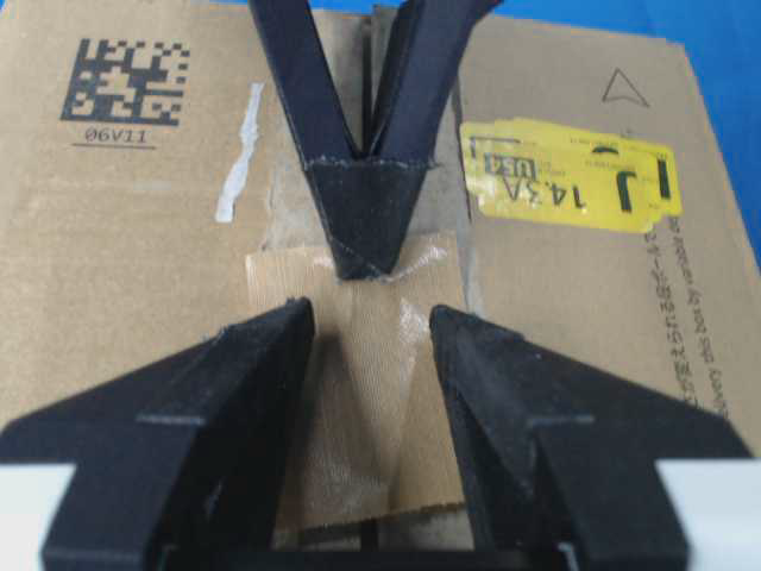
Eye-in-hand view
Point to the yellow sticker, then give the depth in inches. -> (570,179), 8.1 in
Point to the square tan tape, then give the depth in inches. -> (358,405), 6.3 in
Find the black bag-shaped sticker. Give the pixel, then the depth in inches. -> I can't answer that: there isn't a black bag-shaped sticker in the photo.
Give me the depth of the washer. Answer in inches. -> I can't tell, because I don't see any washer.
